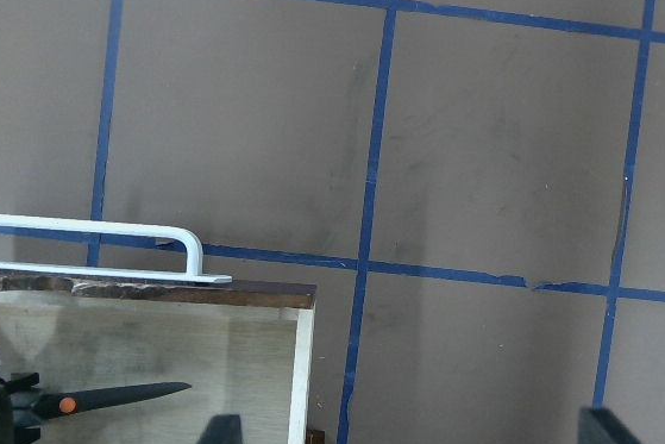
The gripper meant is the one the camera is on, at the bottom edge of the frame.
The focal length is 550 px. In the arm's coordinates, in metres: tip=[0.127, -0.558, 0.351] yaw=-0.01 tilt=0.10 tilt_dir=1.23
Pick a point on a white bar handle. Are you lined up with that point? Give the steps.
White bar handle: pixel (144, 231)
Spot straight below the gripper: (368, 283)
Error right in the image ≈ -0.144 m
Error up in the image ≈ 0.054 m
Image right, in the arm's axes = (cos(yaw), sin(yaw)) = (cos(-0.01), sin(-0.01)) = (1.000, -0.010)
Image up, in the arm's axes = (-sin(yaw), cos(yaw)) = (0.010, 1.000)
Move = error right · image right + error up · image up = -0.144 · (1.000, -0.010) + 0.054 · (0.010, 1.000) = (-0.143, 0.055) m
Target = tip + move = (0.127, -0.558) + (-0.143, 0.055) = (-0.016, -0.503) m
Distance to move = √((-0.143)² + 0.055²) = 0.153 m
Lined up (within 0.02 m)? 0.153 ≥ 0.02, so no
